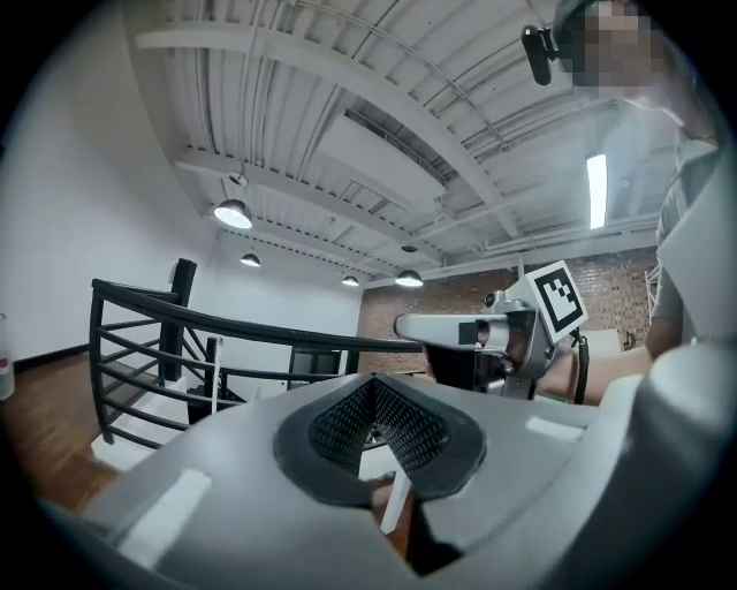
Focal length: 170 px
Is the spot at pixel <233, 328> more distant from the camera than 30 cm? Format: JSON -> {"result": true}
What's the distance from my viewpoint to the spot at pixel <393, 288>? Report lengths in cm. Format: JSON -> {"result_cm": 595}
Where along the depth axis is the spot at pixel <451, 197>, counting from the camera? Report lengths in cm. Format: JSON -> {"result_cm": 231}
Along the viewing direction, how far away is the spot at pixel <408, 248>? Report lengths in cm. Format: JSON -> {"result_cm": 313}
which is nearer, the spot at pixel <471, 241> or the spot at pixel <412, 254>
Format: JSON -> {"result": "spot at pixel <471, 241>"}
